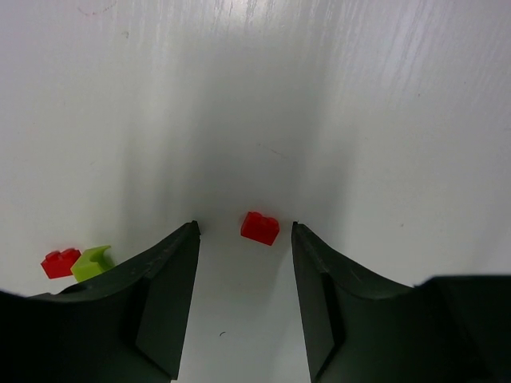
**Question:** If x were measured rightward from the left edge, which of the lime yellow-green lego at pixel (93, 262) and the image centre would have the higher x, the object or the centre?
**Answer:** the centre

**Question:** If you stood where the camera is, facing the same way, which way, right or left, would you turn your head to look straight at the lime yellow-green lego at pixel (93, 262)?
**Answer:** left

